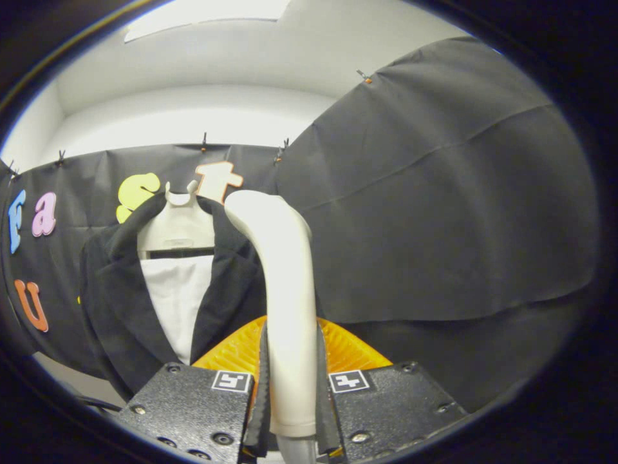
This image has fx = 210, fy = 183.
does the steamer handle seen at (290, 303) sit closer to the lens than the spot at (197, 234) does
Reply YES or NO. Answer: YES.
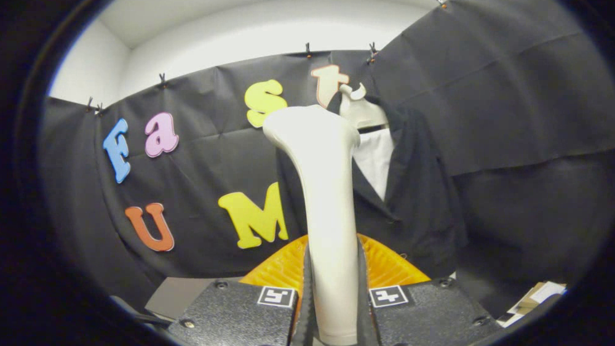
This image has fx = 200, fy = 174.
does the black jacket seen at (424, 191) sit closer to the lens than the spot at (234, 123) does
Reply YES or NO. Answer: YES.
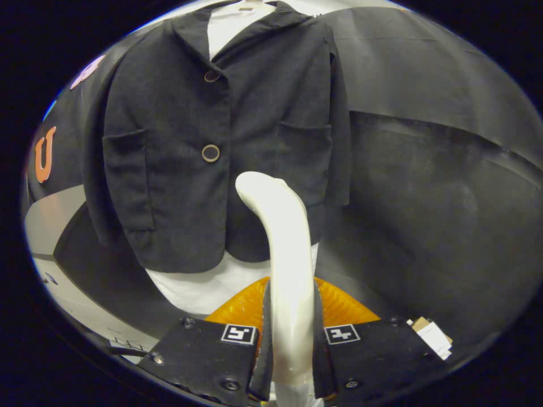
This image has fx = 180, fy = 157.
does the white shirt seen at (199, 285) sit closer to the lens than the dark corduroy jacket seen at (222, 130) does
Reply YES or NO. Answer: NO.
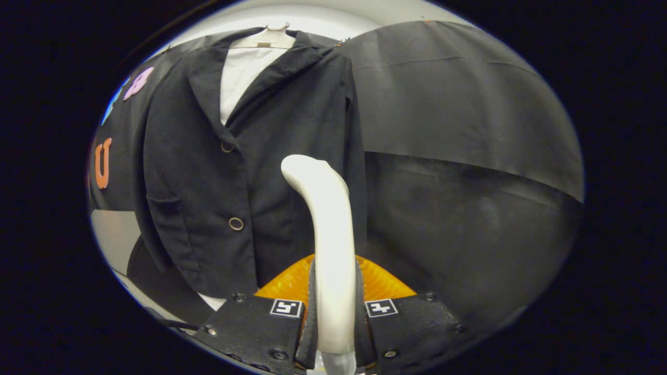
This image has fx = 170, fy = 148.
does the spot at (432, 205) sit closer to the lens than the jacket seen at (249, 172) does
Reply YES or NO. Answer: NO.
